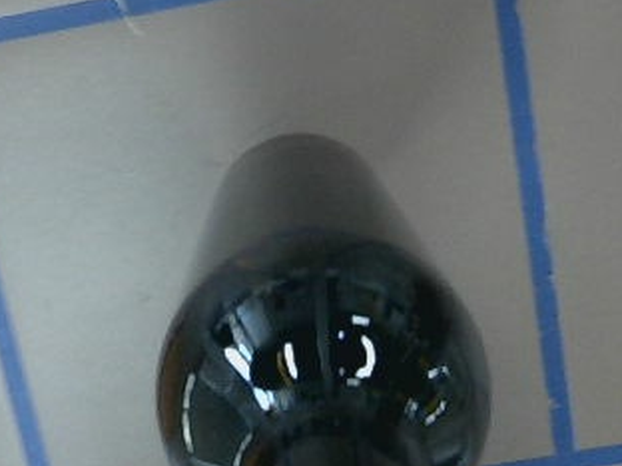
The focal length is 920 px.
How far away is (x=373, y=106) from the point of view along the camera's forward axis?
391mm

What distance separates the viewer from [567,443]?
0.43 meters

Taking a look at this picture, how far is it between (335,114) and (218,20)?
63 millimetres

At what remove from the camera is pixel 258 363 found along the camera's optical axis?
0.594 feet

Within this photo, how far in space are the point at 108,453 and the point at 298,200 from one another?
0.779ft

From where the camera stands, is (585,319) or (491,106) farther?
(585,319)

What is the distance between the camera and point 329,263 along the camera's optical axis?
19.0 cm

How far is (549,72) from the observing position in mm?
390

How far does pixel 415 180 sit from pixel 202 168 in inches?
3.63

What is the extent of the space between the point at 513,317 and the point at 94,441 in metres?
0.20

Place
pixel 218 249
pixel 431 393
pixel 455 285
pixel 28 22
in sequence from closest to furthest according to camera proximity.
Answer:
pixel 431 393 → pixel 218 249 → pixel 28 22 → pixel 455 285

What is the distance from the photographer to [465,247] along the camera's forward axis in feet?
1.34

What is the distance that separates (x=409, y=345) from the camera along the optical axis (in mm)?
184

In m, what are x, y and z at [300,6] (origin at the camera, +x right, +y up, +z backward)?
(-0.005, 0.094, -0.380)

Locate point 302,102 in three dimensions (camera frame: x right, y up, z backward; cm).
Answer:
(-0.4, 5.6, -39.0)

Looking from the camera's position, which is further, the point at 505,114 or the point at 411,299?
the point at 505,114

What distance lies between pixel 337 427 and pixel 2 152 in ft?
0.90

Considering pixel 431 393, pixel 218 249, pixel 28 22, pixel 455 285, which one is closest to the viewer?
pixel 431 393

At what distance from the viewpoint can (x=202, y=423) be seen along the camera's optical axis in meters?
0.19

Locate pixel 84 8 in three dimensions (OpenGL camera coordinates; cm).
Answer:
(-9.4, 9.3, -37.7)

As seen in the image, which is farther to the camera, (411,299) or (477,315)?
(477,315)

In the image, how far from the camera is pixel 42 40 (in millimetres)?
380

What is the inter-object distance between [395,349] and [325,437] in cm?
2.8
